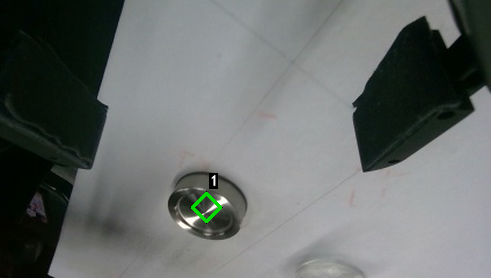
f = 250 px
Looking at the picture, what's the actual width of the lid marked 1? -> 6.7cm
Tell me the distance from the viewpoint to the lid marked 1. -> 22.6cm
